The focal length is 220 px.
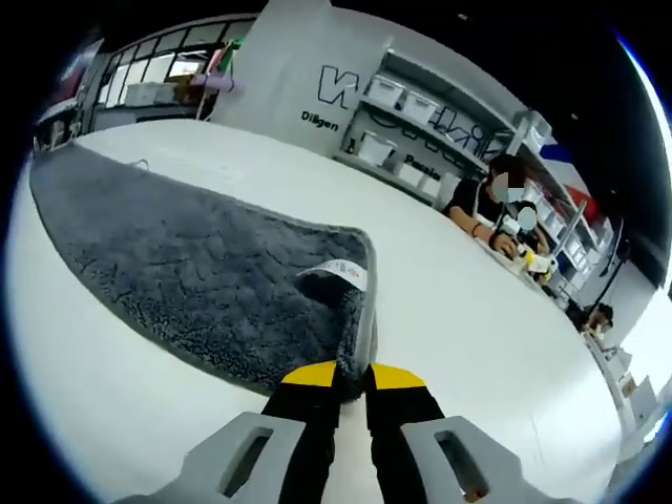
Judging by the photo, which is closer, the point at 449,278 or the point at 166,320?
the point at 166,320

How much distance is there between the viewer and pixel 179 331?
0.321 ft

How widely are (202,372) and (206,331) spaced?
0.025 metres

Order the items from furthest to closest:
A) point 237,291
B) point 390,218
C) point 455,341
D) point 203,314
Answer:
point 390,218 > point 455,341 > point 237,291 > point 203,314

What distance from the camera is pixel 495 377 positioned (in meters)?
0.134

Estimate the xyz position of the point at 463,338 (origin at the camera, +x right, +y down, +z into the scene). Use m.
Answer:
(0.100, 0.067, 0.168)

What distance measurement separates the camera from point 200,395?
0.084m

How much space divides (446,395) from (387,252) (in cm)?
19.4

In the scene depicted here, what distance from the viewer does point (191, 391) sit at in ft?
0.273

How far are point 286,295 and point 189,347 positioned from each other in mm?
75

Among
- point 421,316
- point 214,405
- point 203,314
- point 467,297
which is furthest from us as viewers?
point 467,297

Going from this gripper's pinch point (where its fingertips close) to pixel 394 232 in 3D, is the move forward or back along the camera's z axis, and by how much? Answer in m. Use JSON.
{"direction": "forward", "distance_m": 0.228}

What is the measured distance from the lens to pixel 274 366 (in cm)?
10.5

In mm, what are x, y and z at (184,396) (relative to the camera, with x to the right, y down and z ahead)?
(-89, 73, 79)

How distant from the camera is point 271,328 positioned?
0.123 meters

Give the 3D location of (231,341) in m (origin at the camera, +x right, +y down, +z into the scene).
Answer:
(-0.065, 0.045, 0.106)

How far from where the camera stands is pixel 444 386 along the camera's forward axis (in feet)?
0.404

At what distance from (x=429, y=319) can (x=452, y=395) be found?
7.6 cm

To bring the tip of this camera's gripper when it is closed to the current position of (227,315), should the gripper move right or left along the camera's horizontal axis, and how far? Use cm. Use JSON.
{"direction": "left", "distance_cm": 8.5}

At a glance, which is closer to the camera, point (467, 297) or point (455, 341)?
point (455, 341)

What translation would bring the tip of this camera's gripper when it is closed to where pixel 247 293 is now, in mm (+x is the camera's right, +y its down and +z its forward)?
(-80, -34, 10)

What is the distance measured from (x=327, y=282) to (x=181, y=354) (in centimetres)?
10.8

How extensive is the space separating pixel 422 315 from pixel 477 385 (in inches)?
3.18

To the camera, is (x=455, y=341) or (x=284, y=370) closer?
(x=284, y=370)

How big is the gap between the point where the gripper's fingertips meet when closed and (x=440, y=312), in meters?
0.102

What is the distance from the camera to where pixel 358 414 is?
3.94 inches

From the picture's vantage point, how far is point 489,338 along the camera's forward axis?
6.85 inches
